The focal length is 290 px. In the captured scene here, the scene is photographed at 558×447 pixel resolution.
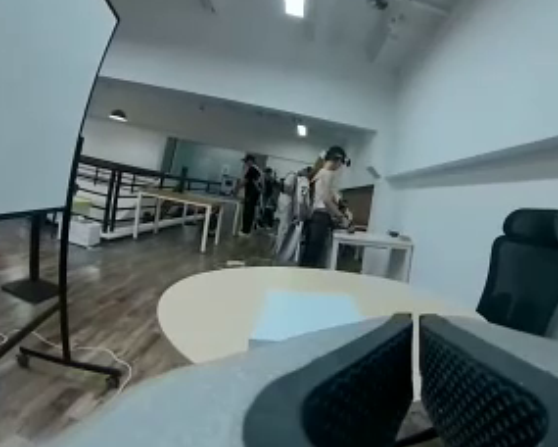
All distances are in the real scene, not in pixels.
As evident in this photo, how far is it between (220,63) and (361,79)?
1956mm

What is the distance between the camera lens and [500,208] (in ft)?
4.491

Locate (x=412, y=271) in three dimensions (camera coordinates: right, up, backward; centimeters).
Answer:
(125.5, -51.1, -272.4)

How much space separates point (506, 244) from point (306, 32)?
386.4 centimetres

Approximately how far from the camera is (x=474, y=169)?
1.691 metres

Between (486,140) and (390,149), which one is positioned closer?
(486,140)

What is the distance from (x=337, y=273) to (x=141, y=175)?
477.5 centimetres

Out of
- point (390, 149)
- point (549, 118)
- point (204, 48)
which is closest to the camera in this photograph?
point (549, 118)

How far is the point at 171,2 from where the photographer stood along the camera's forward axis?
391.1 centimetres

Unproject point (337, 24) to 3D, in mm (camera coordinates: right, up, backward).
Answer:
(559, 2508, -3259)

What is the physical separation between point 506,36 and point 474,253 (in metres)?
1.434

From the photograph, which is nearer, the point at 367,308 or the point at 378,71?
the point at 367,308

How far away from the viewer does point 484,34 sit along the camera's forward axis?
1394 millimetres

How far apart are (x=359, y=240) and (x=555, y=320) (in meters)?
1.927

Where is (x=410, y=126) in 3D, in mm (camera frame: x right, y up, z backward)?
(1347, 1041, -2839)

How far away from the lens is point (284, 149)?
554.9cm

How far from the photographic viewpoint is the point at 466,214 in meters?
1.758

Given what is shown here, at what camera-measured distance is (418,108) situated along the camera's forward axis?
2.620 m

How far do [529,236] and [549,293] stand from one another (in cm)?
29.0

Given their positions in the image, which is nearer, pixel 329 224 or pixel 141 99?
pixel 329 224

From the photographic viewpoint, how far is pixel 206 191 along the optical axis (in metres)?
5.961

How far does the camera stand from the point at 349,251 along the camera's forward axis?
5.766 metres

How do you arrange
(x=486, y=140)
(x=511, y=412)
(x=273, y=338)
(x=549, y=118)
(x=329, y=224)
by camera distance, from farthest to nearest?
1. (x=329, y=224)
2. (x=486, y=140)
3. (x=549, y=118)
4. (x=273, y=338)
5. (x=511, y=412)
